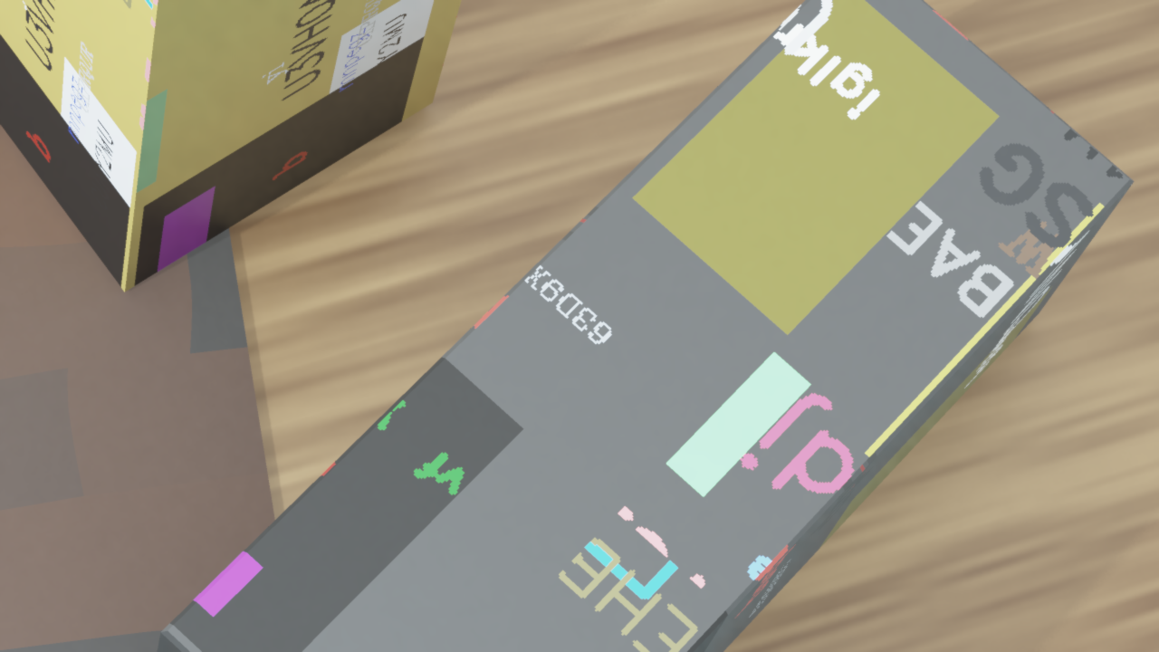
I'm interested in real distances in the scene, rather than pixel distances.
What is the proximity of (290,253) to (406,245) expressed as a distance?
0.023m

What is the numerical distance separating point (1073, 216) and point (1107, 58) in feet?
0.330

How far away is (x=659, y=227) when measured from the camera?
65.4 cm

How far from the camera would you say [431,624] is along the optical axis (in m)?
0.619

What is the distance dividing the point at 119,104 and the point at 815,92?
127 mm

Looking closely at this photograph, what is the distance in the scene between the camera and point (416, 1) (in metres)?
0.672

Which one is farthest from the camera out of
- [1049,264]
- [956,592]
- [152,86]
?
[956,592]

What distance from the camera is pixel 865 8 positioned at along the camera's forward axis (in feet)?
2.222

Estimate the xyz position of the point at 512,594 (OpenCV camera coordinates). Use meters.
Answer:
(-0.011, 0.046, 0.623)

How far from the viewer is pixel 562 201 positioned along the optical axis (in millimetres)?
728

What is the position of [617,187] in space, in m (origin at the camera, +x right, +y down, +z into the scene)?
(0.007, -0.025, 0.656)

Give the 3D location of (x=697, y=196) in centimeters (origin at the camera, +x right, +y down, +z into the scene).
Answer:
(2.1, -2.3, 65.7)

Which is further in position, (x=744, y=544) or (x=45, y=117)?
(x=45, y=117)

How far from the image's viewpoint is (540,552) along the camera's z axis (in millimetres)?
627

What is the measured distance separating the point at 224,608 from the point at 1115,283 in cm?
21.7

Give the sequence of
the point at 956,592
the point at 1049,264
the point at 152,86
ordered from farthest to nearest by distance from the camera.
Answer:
1. the point at 956,592
2. the point at 1049,264
3. the point at 152,86

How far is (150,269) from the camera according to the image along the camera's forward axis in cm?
70.2

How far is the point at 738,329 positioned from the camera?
2.129 ft

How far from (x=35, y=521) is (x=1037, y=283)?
0.626ft

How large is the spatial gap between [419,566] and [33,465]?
0.330 feet

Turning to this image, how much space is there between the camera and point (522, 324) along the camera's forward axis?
0.643 metres

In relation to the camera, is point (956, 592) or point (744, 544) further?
point (956, 592)

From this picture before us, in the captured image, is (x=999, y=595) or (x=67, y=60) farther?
(x=999, y=595)
